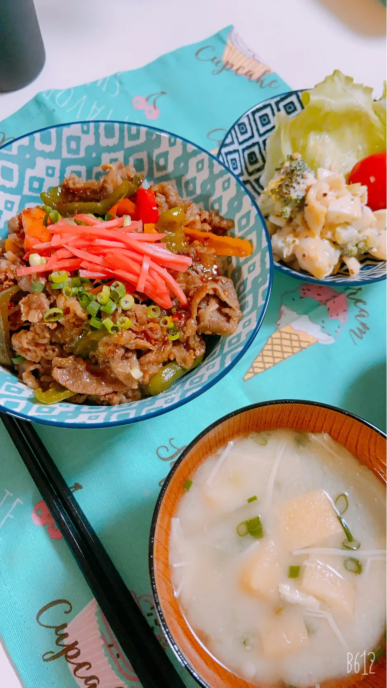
Question: width of the sliced carrot at 222,243?
Answer: 10mm

Question: Could you tell me the width of the tofu cube at 308,520?
[A] 24mm [B] 14mm [C] 43mm
Answer: A

Question: Pick the nearer of the sliced carrot at 222,243 and the tofu cube at 308,520.
[A] the tofu cube [B] the sliced carrot
Answer: A

